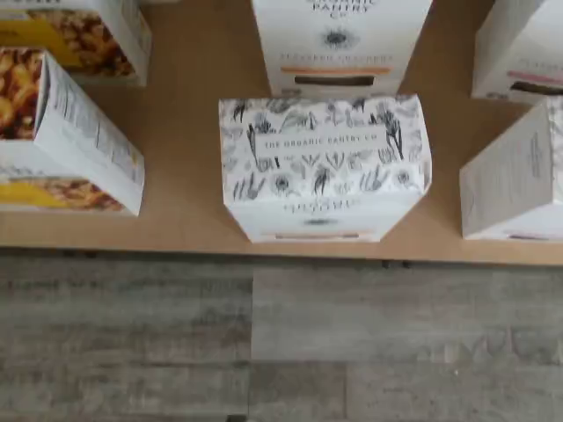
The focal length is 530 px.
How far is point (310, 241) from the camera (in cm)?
47.7
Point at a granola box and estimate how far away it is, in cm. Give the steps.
Location: (327, 170)
Edge pixels: (222, 171), (431, 168)
Apparent size = sqrt((431 - 222)^2 + (171 - 168)^2) = 209 px
True size: about 12.3 cm
Depth = focal length * true size / apparent size = 530 * 12.3 / 209 = 31.2 cm
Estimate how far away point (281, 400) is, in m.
0.532
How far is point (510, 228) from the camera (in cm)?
40.7
